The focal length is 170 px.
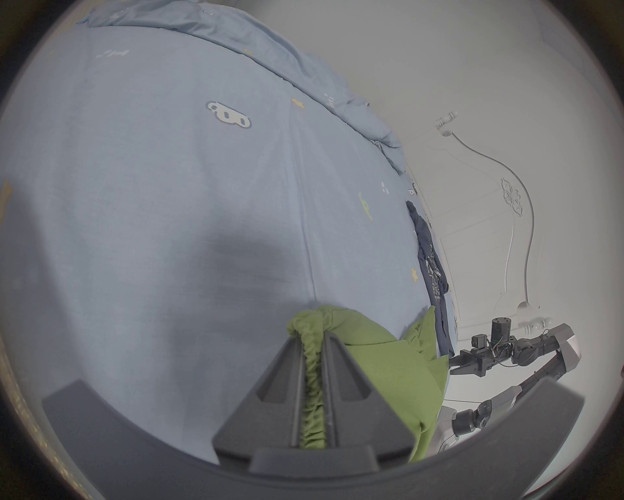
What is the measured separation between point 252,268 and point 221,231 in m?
0.032

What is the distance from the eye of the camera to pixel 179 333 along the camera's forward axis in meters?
0.069

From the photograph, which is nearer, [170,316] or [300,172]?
[170,316]

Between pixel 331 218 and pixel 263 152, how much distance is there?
4.15 inches

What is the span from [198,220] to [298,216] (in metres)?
0.090

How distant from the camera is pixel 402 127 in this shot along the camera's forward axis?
3.506 ft

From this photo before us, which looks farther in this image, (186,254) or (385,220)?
(385,220)

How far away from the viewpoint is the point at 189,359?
6.7cm

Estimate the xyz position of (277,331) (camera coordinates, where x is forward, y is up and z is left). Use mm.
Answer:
(108, -56, 24)

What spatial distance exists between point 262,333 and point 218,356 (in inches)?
1.25

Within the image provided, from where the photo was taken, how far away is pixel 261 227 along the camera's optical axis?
0.418 feet

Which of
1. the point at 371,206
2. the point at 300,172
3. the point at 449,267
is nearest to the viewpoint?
the point at 300,172

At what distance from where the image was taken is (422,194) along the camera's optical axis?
949mm

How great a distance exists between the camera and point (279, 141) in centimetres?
17.9

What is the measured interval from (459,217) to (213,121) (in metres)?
1.143

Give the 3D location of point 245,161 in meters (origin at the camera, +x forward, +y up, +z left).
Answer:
(0.136, 0.081, 0.061)

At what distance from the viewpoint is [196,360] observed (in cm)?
6.9

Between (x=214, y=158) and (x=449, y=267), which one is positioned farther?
(x=449, y=267)

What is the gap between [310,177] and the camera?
0.196 meters

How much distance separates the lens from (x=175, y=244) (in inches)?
3.21

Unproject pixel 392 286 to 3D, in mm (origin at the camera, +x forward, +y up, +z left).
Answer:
(259, -60, -133)

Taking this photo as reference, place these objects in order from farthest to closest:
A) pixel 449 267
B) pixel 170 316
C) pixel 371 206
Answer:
pixel 449 267
pixel 371 206
pixel 170 316

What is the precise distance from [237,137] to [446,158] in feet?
4.126
